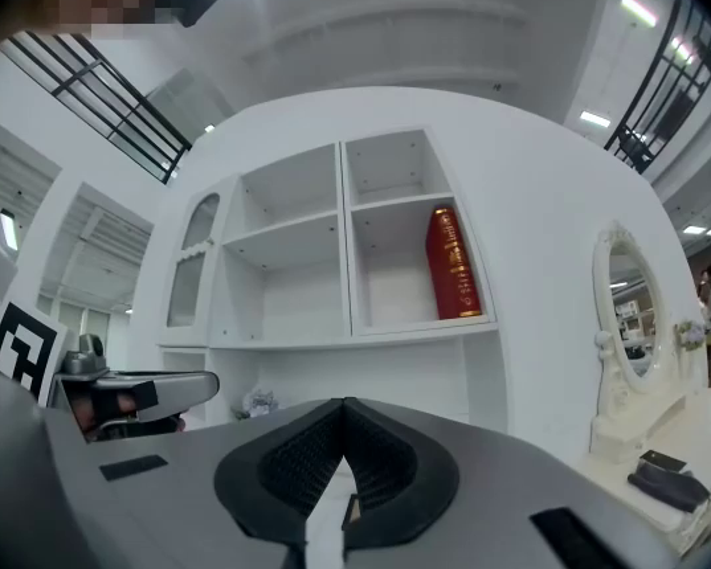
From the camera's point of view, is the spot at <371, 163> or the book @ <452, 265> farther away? the spot at <371, 163>
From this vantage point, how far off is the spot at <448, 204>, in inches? 17.9 inches
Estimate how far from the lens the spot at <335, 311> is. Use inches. 25.6 inches
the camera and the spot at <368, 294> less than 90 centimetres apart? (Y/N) Y
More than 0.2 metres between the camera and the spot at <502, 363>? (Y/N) Y
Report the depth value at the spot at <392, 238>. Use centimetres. 59.8 centimetres
